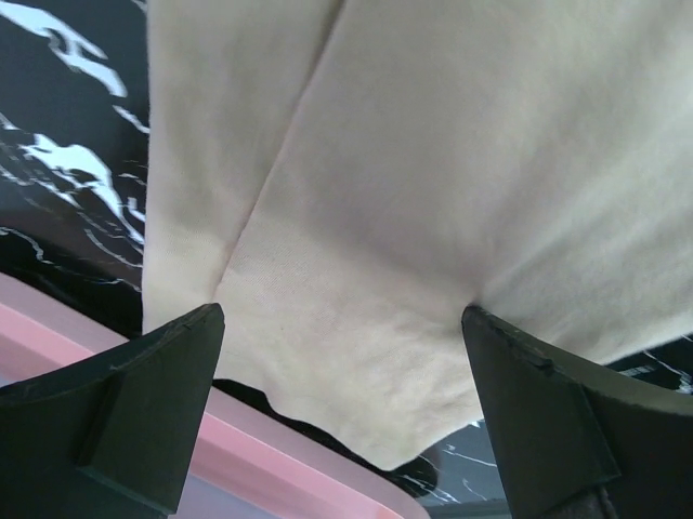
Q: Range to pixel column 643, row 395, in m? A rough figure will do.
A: 0.07 m
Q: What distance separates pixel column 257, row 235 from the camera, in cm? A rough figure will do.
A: 15 cm
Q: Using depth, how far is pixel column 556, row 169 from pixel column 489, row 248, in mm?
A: 29 mm
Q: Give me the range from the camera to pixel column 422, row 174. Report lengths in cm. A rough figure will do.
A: 11 cm
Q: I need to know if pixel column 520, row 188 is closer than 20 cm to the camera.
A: Yes
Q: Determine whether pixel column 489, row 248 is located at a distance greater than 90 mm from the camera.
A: Yes
